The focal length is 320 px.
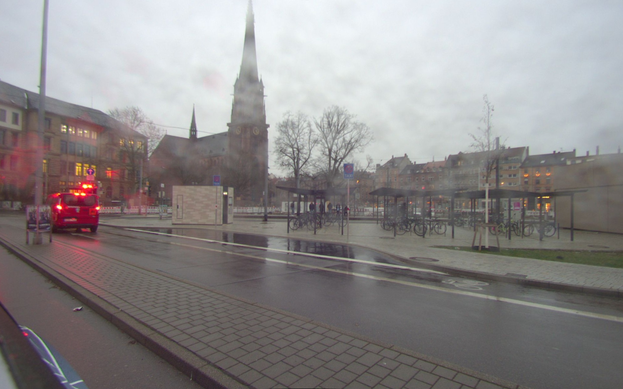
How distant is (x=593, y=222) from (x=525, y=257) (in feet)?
52.8

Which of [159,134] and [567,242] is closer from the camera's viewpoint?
[567,242]

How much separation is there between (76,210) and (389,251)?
50.2ft

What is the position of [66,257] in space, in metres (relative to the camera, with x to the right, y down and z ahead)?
(-5.92, 1.53, 7.97)

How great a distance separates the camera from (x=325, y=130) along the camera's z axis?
64.7m

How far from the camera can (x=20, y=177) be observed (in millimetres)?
58420

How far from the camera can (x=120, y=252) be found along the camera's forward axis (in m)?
9.79

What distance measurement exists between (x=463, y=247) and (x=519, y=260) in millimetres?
4354

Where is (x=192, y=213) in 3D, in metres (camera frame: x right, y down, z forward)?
(-8.26, 1.42, 23.40)

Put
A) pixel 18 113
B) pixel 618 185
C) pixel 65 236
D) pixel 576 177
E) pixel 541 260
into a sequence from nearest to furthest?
pixel 541 260
pixel 65 236
pixel 618 185
pixel 576 177
pixel 18 113

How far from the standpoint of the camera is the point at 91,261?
751 centimetres

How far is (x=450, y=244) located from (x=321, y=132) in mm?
51951

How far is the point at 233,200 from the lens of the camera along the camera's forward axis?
84.9 ft

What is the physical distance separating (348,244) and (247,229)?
370 inches

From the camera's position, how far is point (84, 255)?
8.27m

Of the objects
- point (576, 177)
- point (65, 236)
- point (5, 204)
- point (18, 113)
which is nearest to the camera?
point (65, 236)

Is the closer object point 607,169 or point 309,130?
point 607,169

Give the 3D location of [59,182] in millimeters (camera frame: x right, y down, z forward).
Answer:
(-52461, -2339, 68646)

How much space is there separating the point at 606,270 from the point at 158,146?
68.4 m

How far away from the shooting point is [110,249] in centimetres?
1045

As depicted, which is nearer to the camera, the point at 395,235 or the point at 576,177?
the point at 395,235

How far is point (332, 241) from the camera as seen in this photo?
1397 cm

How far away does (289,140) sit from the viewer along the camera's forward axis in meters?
65.5
